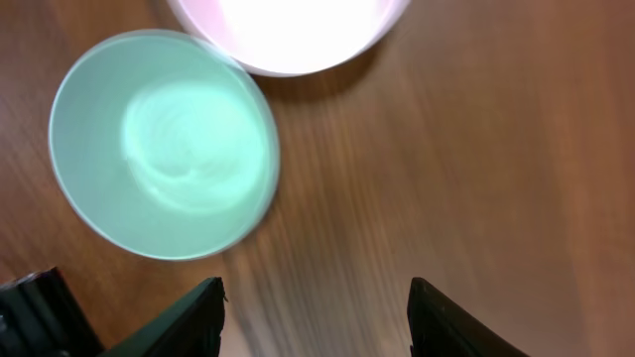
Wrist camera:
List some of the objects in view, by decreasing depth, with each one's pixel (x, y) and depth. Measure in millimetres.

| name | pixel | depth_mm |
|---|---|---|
| mint green bowl | [162, 144] | 218 |
| pink bowl | [271, 38] | 204 |

